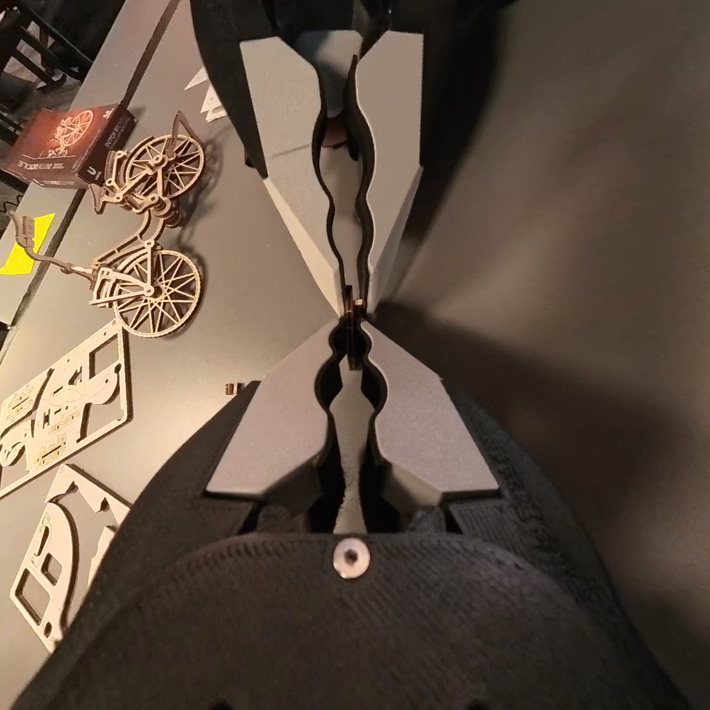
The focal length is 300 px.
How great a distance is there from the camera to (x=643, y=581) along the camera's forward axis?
0.09 meters

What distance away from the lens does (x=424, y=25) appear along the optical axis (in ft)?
0.35

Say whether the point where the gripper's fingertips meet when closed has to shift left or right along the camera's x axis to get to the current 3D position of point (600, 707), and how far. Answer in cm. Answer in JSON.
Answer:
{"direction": "right", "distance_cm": 3.0}

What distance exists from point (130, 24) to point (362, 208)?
0.59 metres

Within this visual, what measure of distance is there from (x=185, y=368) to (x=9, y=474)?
0.20m

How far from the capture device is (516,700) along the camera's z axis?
0.122ft

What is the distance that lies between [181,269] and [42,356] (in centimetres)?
18.1

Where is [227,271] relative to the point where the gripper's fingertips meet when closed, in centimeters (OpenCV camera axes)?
(-9.0, -4.4, 5.7)

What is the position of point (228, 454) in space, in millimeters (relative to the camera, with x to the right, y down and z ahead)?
(-31, 24, 72)

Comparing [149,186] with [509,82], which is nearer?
[509,82]

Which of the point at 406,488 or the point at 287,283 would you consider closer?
the point at 406,488

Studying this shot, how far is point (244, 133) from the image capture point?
0.356 feet

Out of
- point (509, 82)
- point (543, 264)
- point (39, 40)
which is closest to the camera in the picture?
point (543, 264)

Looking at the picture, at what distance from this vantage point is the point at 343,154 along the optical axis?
0.19 m

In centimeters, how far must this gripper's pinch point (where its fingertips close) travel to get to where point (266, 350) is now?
6.0

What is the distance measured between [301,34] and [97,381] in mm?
254

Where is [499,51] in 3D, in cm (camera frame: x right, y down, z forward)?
(8.1, -17.0, 16.7)

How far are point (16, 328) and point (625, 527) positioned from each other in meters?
0.51

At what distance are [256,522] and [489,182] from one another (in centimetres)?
17.3

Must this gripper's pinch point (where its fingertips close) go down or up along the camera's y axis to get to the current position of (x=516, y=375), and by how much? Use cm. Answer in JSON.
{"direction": "down", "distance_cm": 2.4}

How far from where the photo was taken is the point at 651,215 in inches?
4.67

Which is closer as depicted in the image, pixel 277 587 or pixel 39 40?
pixel 277 587

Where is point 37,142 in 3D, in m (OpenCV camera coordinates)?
(-0.402, -0.268, 0.377)

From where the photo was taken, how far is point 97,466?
0.21 meters

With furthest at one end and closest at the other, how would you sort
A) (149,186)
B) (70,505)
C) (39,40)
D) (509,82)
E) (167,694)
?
(39,40)
(149,186)
(70,505)
(509,82)
(167,694)

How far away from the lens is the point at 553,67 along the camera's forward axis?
5.98 inches

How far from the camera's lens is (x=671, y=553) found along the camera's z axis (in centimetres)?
9.3
